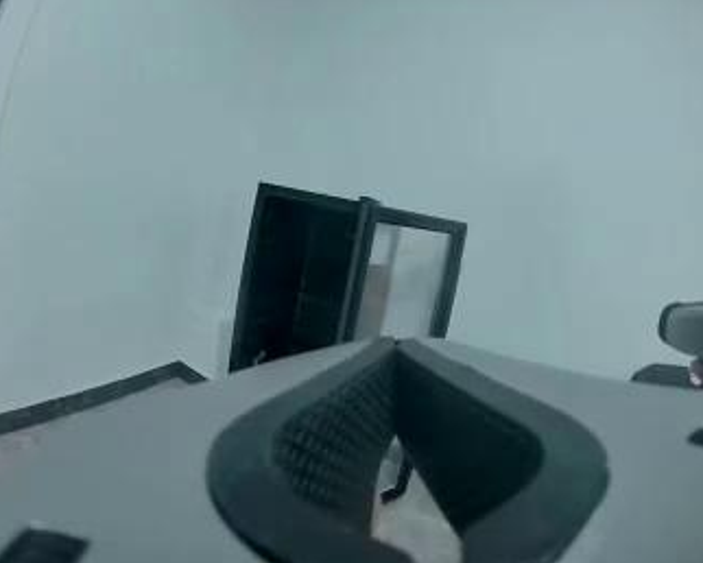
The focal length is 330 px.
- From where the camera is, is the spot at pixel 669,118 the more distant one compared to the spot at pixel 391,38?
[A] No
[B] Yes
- A
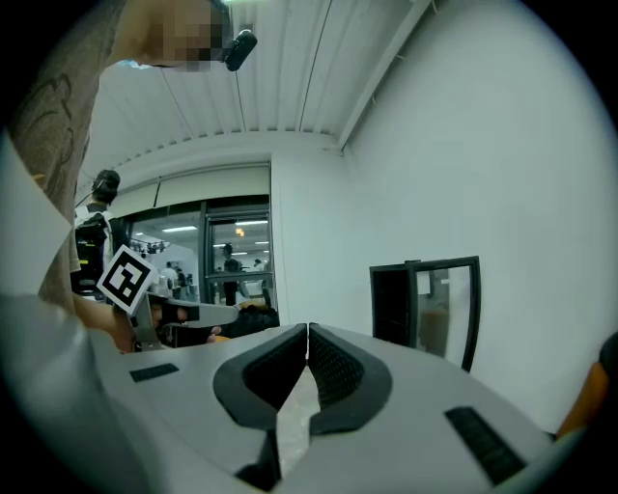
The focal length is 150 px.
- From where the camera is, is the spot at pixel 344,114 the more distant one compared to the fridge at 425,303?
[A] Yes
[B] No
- A
